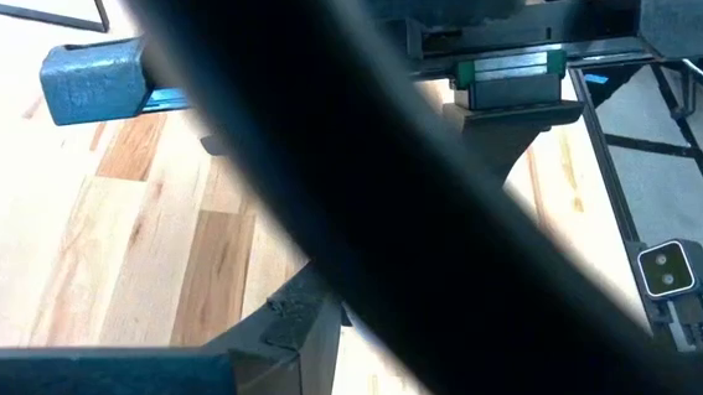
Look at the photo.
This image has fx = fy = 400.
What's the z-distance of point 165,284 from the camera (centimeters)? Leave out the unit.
29.0
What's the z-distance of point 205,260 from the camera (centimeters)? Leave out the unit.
30.3
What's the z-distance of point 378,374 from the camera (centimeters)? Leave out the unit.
29.0
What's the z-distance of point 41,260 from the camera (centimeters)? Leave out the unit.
28.2
